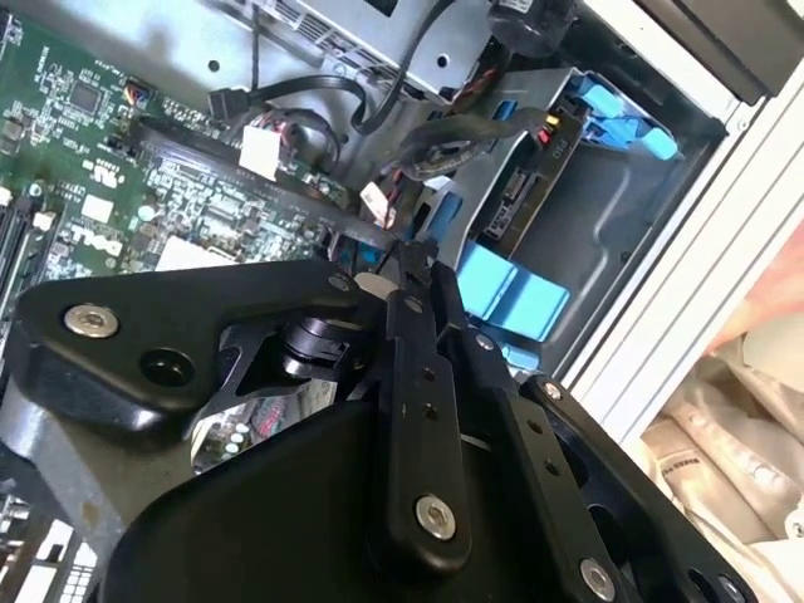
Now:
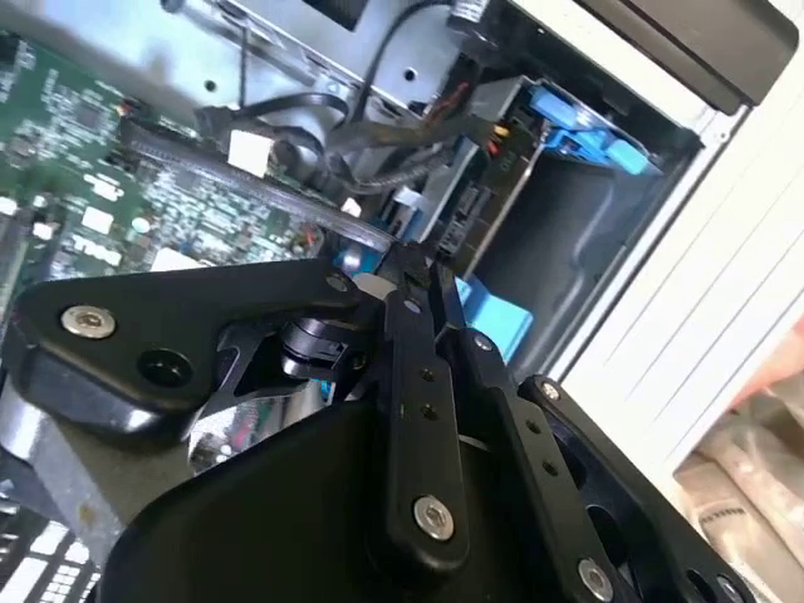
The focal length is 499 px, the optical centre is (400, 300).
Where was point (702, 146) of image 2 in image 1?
[727, 134]
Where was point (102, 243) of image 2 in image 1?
[101, 232]
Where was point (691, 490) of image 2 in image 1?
[653, 445]
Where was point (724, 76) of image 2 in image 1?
[750, 69]
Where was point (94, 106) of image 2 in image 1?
[92, 86]
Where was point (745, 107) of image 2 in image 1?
[764, 98]
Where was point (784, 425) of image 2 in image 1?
[726, 381]
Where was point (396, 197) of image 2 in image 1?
[426, 182]
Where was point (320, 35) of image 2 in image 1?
[357, 19]
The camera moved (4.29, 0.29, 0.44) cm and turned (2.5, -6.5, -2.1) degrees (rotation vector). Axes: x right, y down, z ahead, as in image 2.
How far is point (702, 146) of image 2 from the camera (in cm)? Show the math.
Match in image 1: (727, 134)
Lens distortion: small
With the camera's turn undone = (727, 134) rotated by (-2.5, 6.5, 2.1) degrees = (816, 159)
Shift in x = 816 − 702 = 114 px
Pixels from centre = 816 − 400 = 416 px
Depth = (focal length × move right − pixels from centre × move ahead) ÷ shift = (499 × 4.29 − 416 × 0.44) ÷ 114 = (2140.71 − 183.04) ÷ 114 = 1957.67 ÷ 114 = 17.2 cm
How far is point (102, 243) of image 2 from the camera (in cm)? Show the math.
Match in image 1: (101, 232)
Lens distortion: small
With the camera's turn undone = (101, 232) rotated by (-2.5, 6.5, 2.1) degrees = (177, 248)
Shift in x = 177 − 102 = 75 px
Pixels from centre = 177 − 400 = -223 px
Depth = (focal length × move right − pixels from centre × move ahead) ÷ shift = (499 × 4.29 − (-223) × 0.44) ÷ 75 = (2140.71 − (-98.12)) ÷ 75 = 2238.83 ÷ 75 = 29.9 cm
